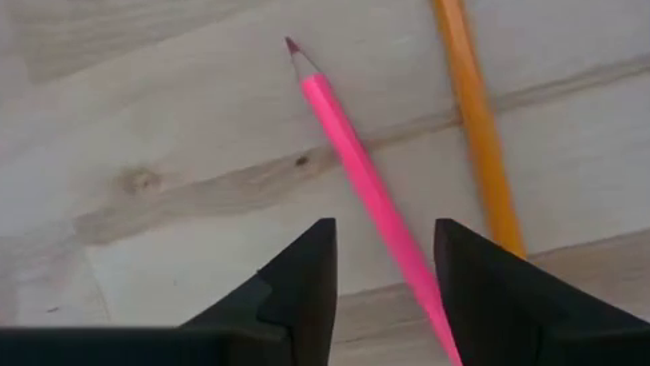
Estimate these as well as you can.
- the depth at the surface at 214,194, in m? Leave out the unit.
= 0.144
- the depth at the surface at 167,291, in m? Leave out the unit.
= 0.155
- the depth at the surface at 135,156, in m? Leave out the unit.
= 0.148
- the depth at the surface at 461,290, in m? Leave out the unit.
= 0.086
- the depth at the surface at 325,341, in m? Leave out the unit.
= 0.089
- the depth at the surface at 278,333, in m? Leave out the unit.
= 0.057
